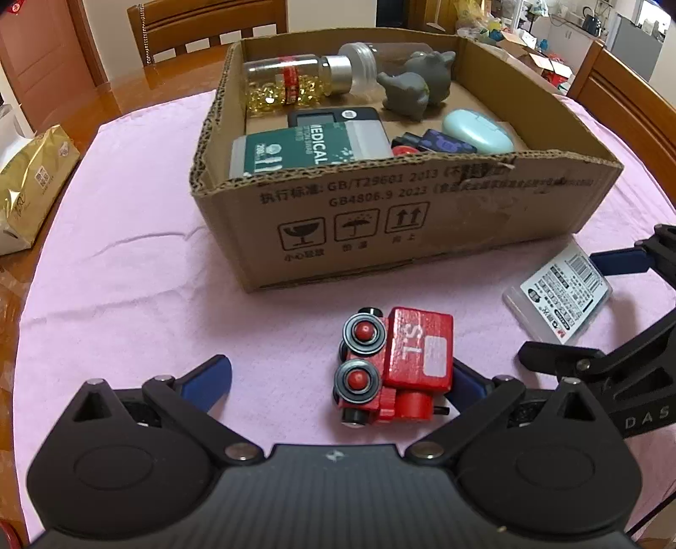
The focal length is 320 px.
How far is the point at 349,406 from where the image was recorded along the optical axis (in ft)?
0.39

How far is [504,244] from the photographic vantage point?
0.18 meters

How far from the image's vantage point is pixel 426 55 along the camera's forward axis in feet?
0.68

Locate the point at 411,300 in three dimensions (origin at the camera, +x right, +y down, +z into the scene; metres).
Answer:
(0.042, 0.009, 0.168)

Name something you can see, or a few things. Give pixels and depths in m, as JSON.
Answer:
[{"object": "cardboard box", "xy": [406, 228], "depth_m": 0.147}, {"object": "red toy train", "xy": [397, 368], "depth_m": 0.122}]

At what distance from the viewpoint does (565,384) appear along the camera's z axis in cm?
7.7

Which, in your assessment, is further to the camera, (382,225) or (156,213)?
(156,213)

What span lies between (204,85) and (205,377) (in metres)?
0.37

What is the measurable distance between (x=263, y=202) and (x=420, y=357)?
0.09m

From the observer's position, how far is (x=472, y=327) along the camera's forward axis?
0.526 feet

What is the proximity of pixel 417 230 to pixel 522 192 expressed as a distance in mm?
61

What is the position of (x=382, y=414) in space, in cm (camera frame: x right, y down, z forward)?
(1.9, 5.1, 11.6)

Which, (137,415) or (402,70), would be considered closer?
(137,415)

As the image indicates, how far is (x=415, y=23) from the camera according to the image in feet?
8.75

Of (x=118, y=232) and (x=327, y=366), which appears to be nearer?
(x=327, y=366)

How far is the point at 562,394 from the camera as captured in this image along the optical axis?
0.237 ft

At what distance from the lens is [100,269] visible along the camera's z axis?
0.18 metres

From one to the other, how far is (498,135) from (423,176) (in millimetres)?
129
